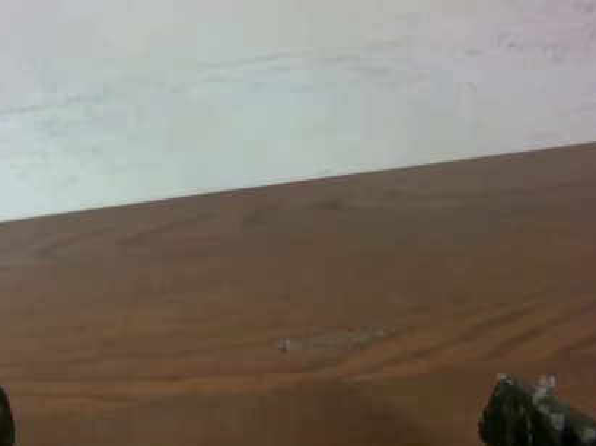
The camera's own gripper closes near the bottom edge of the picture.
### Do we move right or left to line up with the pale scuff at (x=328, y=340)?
For alignment with the pale scuff at (x=328, y=340), the direction of travel is right.

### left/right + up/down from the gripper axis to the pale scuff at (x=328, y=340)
To center the pale scuff at (x=328, y=340) on the tool axis, the gripper moves 2.6 in to the right and 5.1 in down.

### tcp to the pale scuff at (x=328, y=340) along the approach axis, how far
Counting only the direction the gripper points, the pale scuff at (x=328, y=340) is ahead of the jaw tips by 8.9 in.

